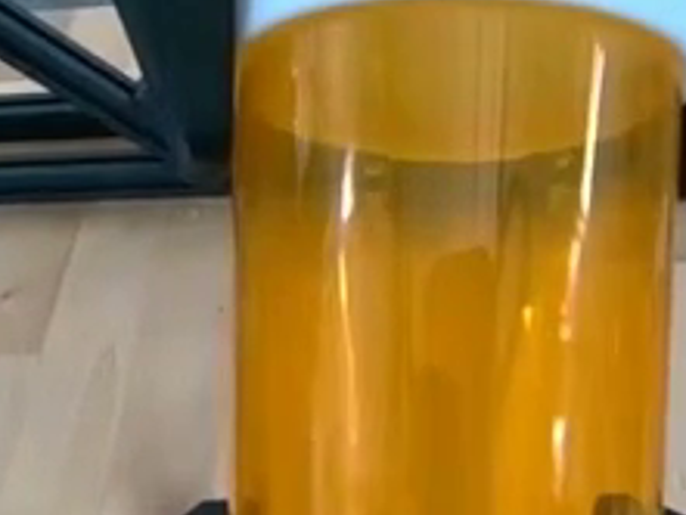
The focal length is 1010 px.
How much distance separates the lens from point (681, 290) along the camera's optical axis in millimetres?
476

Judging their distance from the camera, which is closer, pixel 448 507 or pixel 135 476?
pixel 448 507

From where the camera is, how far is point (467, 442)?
0.078m

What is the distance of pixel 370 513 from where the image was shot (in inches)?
3.07

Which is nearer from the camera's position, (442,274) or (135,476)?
(442,274)

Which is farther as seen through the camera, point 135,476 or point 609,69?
point 135,476

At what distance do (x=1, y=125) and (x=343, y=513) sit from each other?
1.803 ft

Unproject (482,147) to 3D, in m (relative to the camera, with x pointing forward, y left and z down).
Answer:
(0.079, -0.011, -0.008)

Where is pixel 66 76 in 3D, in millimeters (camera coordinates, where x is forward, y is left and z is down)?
(502, 134, -87)

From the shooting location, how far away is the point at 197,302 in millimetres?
501

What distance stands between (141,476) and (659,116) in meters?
0.379

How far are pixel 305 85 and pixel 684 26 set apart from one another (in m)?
0.033

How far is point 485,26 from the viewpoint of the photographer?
79 millimetres

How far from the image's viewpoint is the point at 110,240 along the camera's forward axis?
1.764 feet

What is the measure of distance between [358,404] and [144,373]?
1.332 ft

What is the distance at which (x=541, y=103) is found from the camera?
0.262 ft

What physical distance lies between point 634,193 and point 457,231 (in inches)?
0.61

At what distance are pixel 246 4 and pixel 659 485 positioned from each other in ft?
0.180

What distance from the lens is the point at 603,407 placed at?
8.0 cm

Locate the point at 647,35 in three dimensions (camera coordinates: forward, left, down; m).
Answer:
(0.084, -0.025, -0.018)

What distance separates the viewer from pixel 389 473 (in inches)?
3.08
